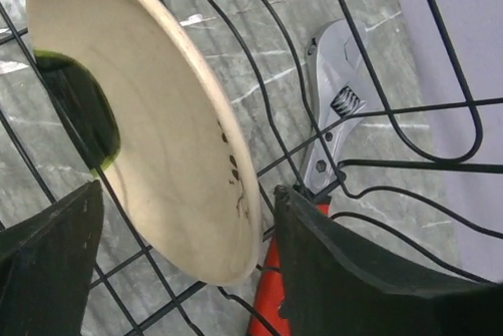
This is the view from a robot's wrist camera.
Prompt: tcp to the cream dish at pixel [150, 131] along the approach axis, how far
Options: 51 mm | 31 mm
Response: 51 mm

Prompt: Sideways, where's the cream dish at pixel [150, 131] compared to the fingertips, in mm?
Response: 18 mm left

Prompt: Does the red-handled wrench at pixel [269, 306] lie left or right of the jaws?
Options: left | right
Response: right

